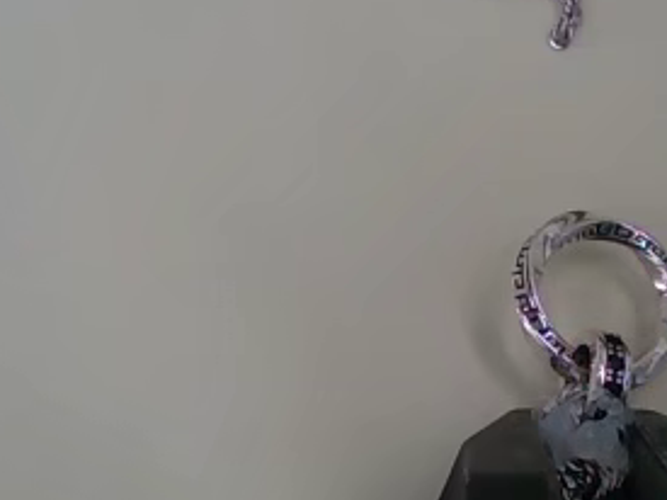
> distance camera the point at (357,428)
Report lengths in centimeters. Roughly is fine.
Roughly 11 cm
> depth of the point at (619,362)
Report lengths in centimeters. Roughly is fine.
Roughly 10 cm
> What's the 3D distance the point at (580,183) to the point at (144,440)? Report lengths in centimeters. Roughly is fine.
Roughly 6 cm
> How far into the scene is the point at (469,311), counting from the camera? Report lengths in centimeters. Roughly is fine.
Roughly 11 cm
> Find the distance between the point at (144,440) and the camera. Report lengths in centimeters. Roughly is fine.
Roughly 11 cm
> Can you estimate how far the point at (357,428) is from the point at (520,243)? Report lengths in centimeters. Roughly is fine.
Roughly 3 cm
